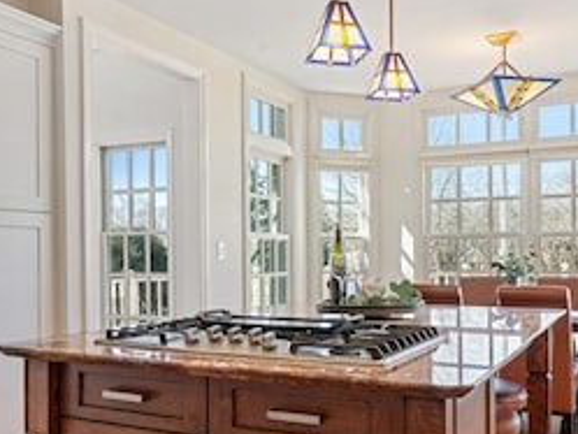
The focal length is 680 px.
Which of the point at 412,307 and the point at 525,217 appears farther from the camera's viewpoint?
the point at 525,217

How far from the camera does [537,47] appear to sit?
4.97 meters

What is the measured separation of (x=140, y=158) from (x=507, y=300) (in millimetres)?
3171

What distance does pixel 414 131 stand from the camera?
20.7ft

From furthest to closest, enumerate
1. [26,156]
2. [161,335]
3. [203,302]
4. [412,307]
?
[203,302]
[26,156]
[412,307]
[161,335]

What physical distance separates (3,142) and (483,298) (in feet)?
9.88

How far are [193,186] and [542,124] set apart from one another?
302 centimetres

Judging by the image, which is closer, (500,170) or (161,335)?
(161,335)

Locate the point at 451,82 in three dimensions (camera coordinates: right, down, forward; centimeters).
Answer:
(141, -113, 596)

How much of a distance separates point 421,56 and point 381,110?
121 cm

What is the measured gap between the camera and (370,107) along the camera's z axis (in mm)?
6416

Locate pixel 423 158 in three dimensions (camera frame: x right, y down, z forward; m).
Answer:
(1.24, -0.51, 6.26)

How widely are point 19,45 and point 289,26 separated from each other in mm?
1747

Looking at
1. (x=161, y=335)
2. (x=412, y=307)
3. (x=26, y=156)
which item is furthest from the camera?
(x=26, y=156)

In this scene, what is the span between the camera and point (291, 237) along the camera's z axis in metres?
6.08

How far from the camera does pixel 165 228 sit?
5336 mm

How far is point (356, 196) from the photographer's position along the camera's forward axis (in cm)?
644

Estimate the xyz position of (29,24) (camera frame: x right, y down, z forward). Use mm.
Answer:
(-1276, -934, 3578)

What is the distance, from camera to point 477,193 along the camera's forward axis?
6.07 meters

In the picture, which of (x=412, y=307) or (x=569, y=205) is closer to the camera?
(x=412, y=307)

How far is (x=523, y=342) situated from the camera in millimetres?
1982

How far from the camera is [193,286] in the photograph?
4.79 metres

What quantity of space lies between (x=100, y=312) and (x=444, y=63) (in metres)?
3.21
